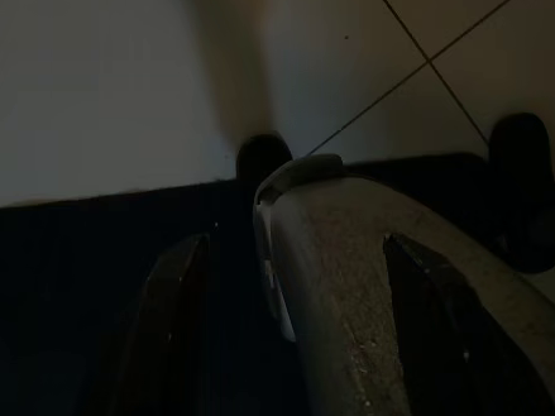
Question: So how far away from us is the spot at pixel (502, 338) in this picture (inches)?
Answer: About 3.2 in

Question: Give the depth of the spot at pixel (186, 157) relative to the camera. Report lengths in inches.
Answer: About 22.8 in

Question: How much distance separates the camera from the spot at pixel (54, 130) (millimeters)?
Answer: About 567 mm

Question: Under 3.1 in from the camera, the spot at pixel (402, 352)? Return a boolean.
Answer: False

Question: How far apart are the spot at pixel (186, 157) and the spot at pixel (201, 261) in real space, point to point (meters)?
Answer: About 0.492 m

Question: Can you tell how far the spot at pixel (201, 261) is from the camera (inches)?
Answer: About 4.0 in

